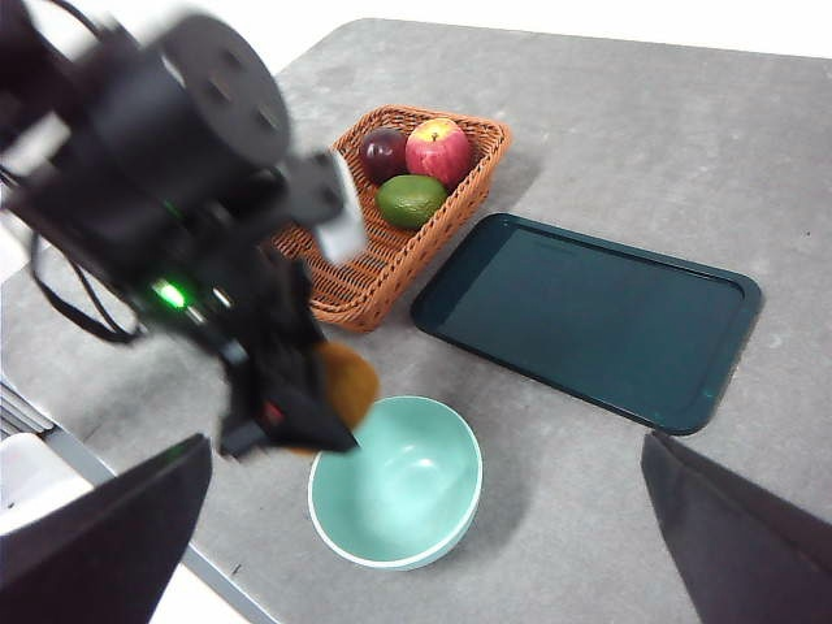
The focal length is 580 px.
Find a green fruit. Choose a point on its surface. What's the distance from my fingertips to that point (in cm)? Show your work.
Where the fingertips would meet: at (431, 450), depth ≈ 12.3 cm
Green fruit: at (408, 200), depth ≈ 57.6 cm
Ahead = object depth − fingertip depth = 57.6 − 12.3 = 45.3 cm
Right of the fingertips ≈ -1.8 cm
Down from the fingertips ≈ -13.7 cm
Total distance = √(ahead² + right² + down²) = √(45.3² + (-1.8)² + (-13.7)²) = 47.4 cm
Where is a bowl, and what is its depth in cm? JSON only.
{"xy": [394, 501], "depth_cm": 44.0}
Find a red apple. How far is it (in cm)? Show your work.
Position in the image: (437, 152)
Edge pixels: (419, 173), (462, 130)
Apparent size = √((462 − 419)² + (173 − 130)²) = 61 px
Actual size ≈ 6.2 cm
Depth = focal length × actual size / apparent size = 580 × 6.2 / 61 = 59.0 cm
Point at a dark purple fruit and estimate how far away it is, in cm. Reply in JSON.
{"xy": [382, 146], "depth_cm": 62.3}
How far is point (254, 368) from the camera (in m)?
0.28
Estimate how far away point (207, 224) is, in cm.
24.9
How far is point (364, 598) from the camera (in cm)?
40.1
